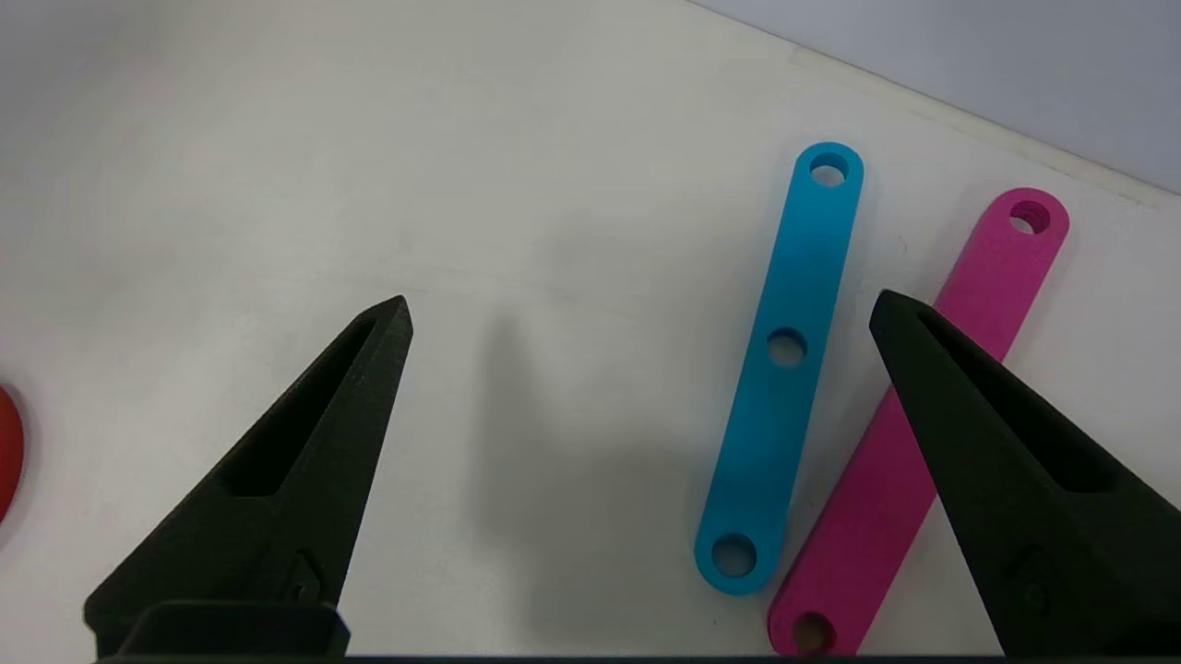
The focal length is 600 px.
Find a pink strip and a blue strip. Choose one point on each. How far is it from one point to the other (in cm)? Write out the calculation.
Pink strip: pixel (846, 565), depth ~ 13.0 cm
Blue strip: pixel (744, 519), depth ~ 13.6 cm
Difference across the image ~ 2.3 cm
Depth difference = 13.6 - 13.0 = 0.6 cm
Total distance = sqrt(difference across the image**2 + depth difference**2) = sqrt(2.3**2 + 0.6**2) = 2.4 cm
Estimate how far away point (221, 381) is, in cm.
17.7
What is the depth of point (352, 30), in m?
0.211
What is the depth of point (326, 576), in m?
0.087
